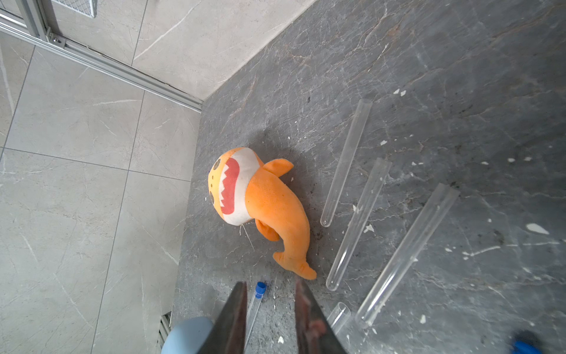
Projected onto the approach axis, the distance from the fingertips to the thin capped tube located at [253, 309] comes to 0.144 m.
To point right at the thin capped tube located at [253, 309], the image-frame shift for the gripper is down.
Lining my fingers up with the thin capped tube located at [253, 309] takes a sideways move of 0.034 m left.
